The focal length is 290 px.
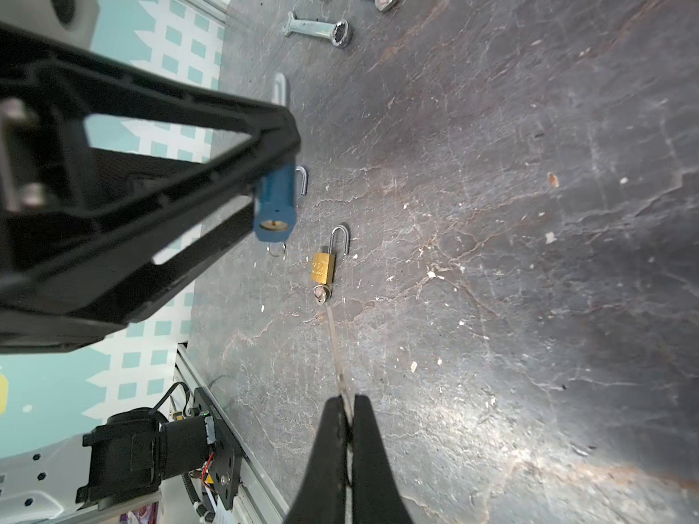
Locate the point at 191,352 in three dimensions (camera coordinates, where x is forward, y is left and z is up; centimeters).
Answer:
(59.0, 31.5, -16.7)

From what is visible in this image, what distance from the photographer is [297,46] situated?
345 mm

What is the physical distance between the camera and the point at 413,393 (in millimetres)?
183

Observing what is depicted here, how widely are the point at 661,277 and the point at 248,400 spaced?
382mm

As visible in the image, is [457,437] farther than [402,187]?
No

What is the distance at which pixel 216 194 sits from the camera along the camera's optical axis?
3.36 inches

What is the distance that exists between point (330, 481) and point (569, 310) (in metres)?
0.119

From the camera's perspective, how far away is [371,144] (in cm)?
23.0

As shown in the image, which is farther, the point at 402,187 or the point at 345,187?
the point at 345,187

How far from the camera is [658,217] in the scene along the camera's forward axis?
0.108 metres

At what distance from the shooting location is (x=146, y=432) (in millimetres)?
353

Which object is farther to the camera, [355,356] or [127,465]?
[127,465]

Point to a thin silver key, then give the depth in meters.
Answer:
(334, 345), 0.238 meters

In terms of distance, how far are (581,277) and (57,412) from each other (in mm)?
822

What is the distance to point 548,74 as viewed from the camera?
0.138m

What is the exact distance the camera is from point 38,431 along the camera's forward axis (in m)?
0.547

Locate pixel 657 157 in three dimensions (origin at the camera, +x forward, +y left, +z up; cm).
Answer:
(10.9, -11.6, 3.7)

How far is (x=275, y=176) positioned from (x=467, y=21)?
160 millimetres
